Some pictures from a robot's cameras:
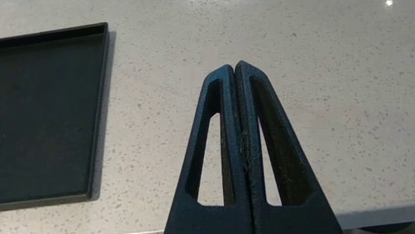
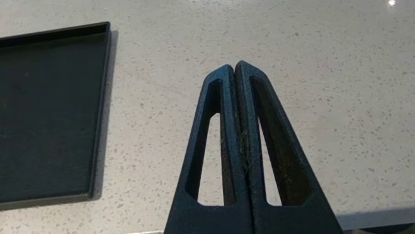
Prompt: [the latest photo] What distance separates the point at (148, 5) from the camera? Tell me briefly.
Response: Roughly 54.9 cm.

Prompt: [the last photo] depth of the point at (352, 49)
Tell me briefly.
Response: Roughly 45.6 cm from the viewpoint.

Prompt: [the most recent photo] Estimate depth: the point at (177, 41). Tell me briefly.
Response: It's 49.7 cm away.

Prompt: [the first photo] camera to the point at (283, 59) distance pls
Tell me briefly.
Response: The point at (283, 59) sits about 45.8 cm away.

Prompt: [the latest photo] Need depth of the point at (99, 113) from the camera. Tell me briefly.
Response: The camera is 42.7 cm from the point at (99, 113).

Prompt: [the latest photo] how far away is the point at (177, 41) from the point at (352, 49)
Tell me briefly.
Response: approx 20.8 cm

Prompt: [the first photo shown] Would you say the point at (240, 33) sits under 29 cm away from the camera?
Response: Nope.

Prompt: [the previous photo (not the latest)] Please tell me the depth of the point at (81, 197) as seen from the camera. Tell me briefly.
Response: About 37.7 cm.

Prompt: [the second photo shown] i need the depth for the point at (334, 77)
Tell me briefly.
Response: Depth: 43.3 cm.

